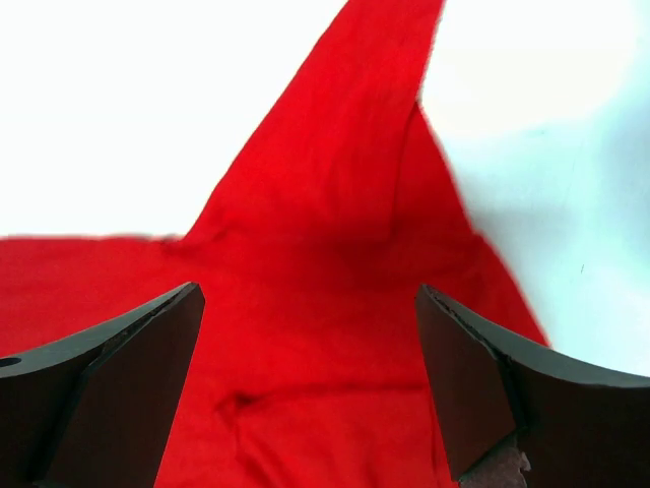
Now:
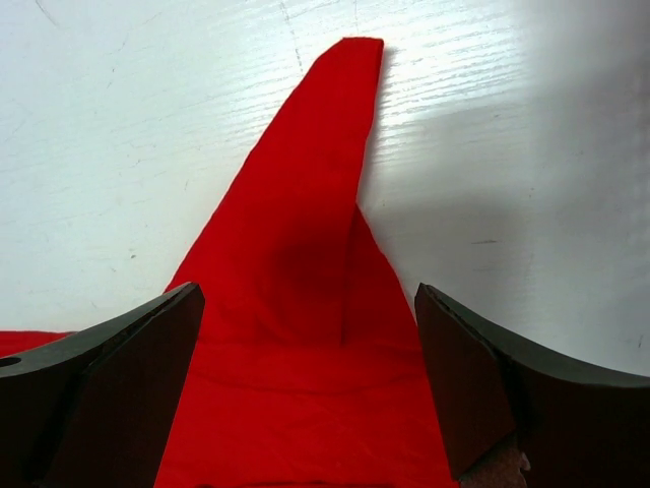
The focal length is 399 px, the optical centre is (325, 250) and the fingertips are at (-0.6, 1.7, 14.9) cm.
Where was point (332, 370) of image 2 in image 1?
[379, 264]
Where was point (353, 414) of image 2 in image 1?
[396, 310]
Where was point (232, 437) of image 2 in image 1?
[268, 339]
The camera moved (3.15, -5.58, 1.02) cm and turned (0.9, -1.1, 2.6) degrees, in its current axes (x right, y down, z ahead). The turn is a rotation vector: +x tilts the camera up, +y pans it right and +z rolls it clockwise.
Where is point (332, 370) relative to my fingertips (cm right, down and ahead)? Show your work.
Same point in image 1: (379, 264)
Lens distortion: small
With the camera's turn undone = (379, 264) rotated by (-0.9, 1.1, -2.6) degrees = (388, 268)
Parallax in y = 268 - 370 = -102 px
Pixels from centre = 268 - 250 = 18 px
Depth = (focal length · move down - pixels from centre · move ahead) / parallax = (399 · (-5.58) - 18 · 1.02) / (-102) = (-2226.42 - 18.36) / (-102) = -2244.78 / (-102) = 22.0 cm
Right of the camera = (x - centre x) · depth / focal length = (332 - 325) · 22.0 / 399 = 0.4 cm
Down from the camera = (y - centre y) · depth / focal length = (370 - 250) · 22.0 / 399 = 6.6 cm
From the fingertips = (right, down, depth) - fingertips = (0.4, 6.6, 22.0) - (-0.6, 1.7, 14.9) = (1.0, 4.9, 7.1) cm
Is that point where the fingertips would close? no
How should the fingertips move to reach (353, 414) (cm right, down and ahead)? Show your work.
Same point in image 1: (396, 310)
Lens distortion: small
With the camera's turn undone = (396, 310) rotated by (-0.9, 1.1, -2.6) degrees = (407, 313)
Parallax in y = 313 - 414 = -101 px
Pixels from centre = 313 - 250 = 63 px
Depth = (focal length · move down - pixels from centre · move ahead) / parallax = (399 · (-5.58) - 63 · 1.02) / (-101) = (-2226.42 - 64.26) / (-101) = -2290.68 / (-101) = 22.7 cm
Right of the camera = (x - centre x) · depth / focal length = (353 - 325) · 22.7 / 399 = 1.6 cm
Down from the camera = (y - centre y) · depth / focal length = (414 - 250) · 22.7 / 399 = 9.3 cm
From the fingertips = (right, down, depth) - fingertips = (1.6, 9.3, 22.7) - (-0.6, 1.7, 14.9) = (2.2, 7.6, 7.8) cm
Is that point where the fingertips would close? no
